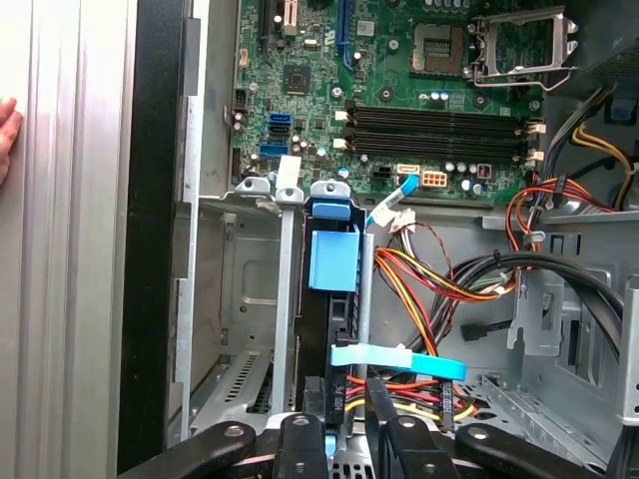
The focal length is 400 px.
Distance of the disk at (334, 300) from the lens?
Its depth is about 7.0in.

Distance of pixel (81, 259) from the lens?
Its depth is about 13.1in.

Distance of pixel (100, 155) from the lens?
Its depth is about 13.0in.

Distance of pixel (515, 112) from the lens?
Its depth is about 12.2in.

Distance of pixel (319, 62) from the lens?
Its depth is about 12.2in.

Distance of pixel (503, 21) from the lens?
Its depth is about 11.9in.

